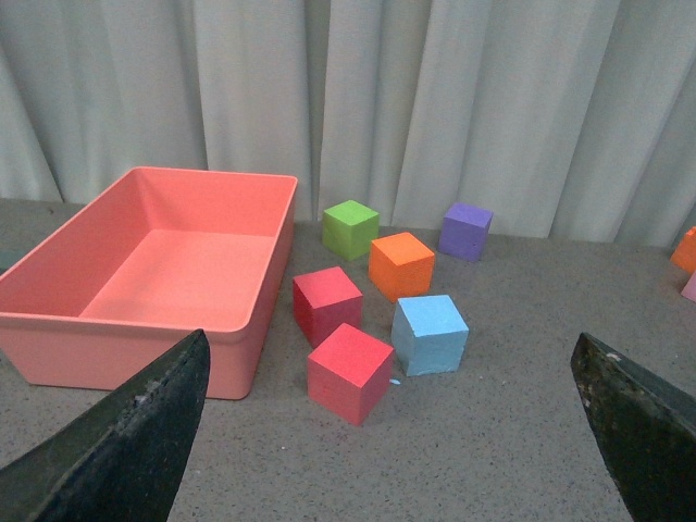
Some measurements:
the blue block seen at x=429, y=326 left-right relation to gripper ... right
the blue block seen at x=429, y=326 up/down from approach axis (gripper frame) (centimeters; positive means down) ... 20.0
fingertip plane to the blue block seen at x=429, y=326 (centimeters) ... 27.1
